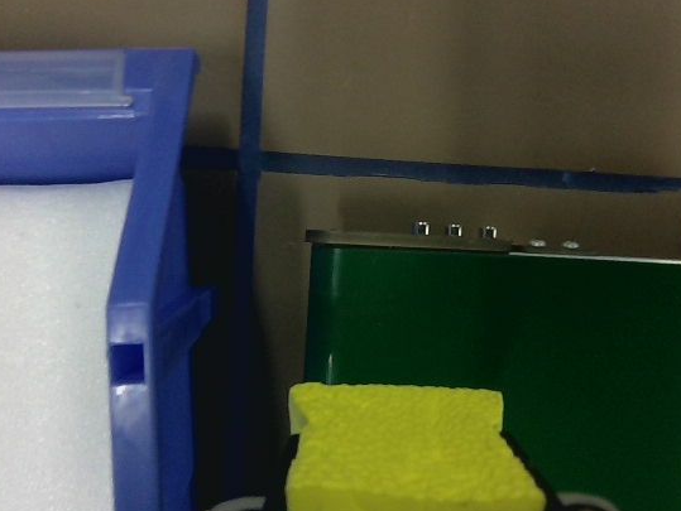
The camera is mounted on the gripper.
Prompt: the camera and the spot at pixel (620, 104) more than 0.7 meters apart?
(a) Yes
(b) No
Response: (b) No

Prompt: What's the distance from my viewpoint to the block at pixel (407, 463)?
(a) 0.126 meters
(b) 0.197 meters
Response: (a) 0.126 meters

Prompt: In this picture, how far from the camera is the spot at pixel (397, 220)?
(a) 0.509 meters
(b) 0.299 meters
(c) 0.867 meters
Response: (b) 0.299 meters

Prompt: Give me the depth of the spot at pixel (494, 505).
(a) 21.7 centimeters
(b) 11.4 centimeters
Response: (b) 11.4 centimeters

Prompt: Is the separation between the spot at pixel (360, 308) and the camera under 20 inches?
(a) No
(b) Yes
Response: (b) Yes

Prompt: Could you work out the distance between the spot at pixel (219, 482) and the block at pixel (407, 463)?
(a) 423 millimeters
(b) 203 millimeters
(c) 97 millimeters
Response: (b) 203 millimeters

